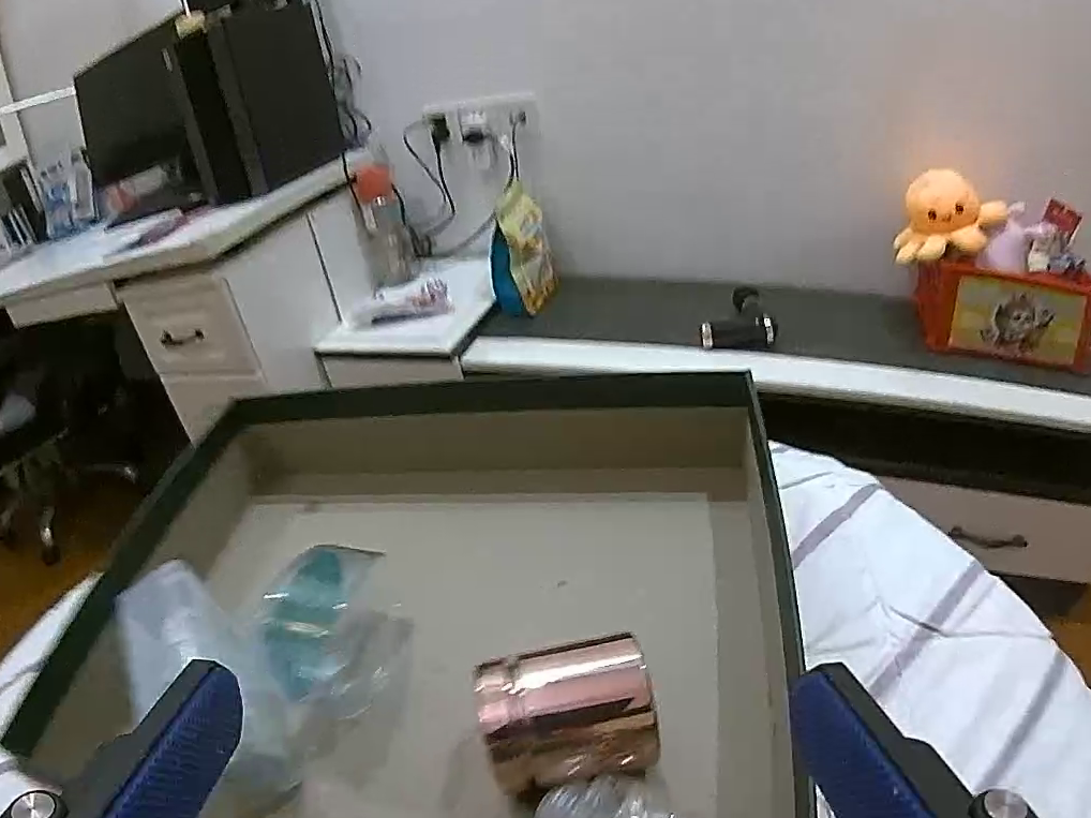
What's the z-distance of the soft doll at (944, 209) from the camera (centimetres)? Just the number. 82.1
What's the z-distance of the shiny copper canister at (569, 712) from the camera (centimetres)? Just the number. 18.6
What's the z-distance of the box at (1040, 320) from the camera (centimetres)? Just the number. 80.8
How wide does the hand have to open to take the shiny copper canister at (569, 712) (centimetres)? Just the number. 5.2
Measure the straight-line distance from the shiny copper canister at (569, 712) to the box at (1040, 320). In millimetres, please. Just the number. 1108
